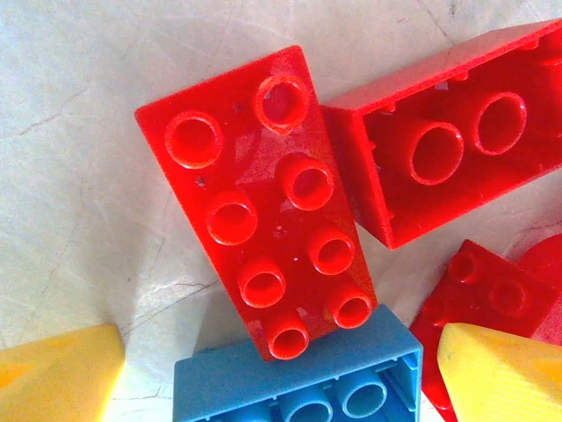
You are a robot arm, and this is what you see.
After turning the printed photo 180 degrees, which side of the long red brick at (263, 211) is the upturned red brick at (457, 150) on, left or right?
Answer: left
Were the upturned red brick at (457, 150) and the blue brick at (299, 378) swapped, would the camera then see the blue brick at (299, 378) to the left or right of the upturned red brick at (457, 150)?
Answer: right
